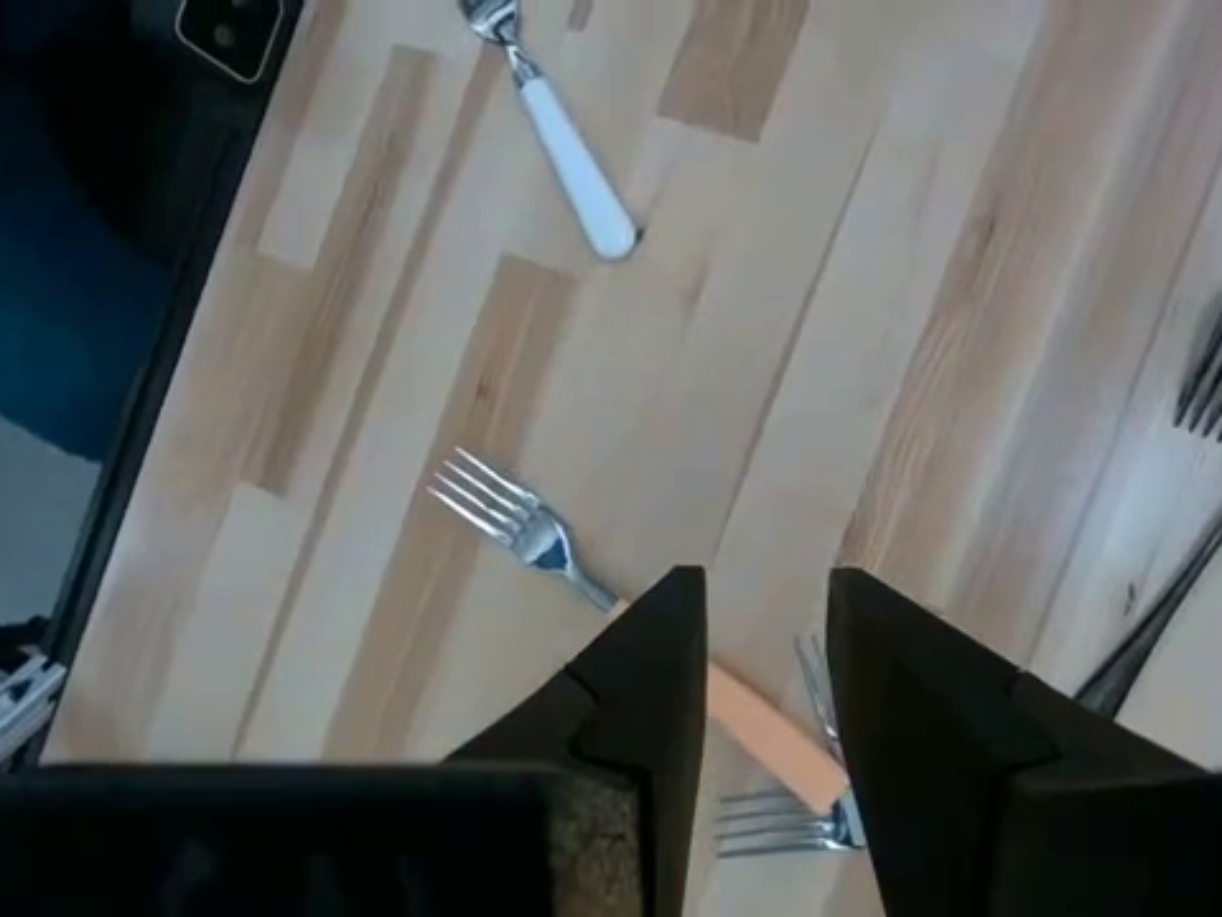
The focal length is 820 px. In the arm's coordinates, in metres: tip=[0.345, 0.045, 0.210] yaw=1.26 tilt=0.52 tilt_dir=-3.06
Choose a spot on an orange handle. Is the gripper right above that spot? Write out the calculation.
Orange handle: pixel (767, 734)
Going straight down, the gripper lands at: (835, 576)
Offset right in the picture ~ -0.026 m
Offset up in the picture ~ -0.059 m
Picture right, in the arm's axes = (cos(yaw), sin(yaw)) = (cos(1.26), sin(1.26)) = (0.306, 0.952)
Picture up, in the arm's axes = (-sin(yaw), cos(yaw)) = (-0.952, 0.306)
Move = offset right * picture right + offset up * picture up = -0.026 * (0.306, 0.952) + (-0.059) * (-0.952, 0.306) = (0.048, -0.043) m
Goal = tip + move = (0.345, 0.045) + (0.048, -0.043) = (0.393, 0.002) m
Length of the move = sqrt(0.048**2 + (-0.043)**2) = 0.064 m
Lined up (within 0.02 m)? 0.064 >= 0.02, so no
